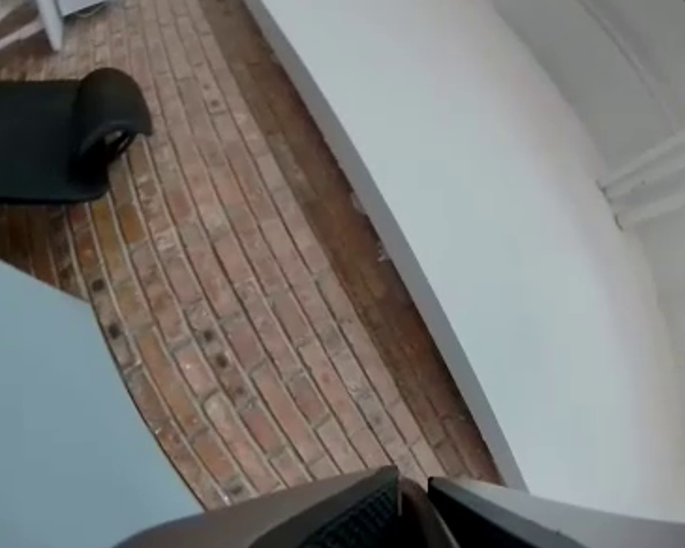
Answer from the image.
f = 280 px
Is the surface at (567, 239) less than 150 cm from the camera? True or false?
True.
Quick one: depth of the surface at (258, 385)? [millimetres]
Its depth is about 589 mm.
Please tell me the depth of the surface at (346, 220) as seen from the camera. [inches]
About 30.6 in.
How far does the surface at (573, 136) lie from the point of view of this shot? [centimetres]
About 119.8 cm.
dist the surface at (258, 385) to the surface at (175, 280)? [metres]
It comes to 0.293 m.
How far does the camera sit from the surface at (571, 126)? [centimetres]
Somewhere near 123.6 cm.
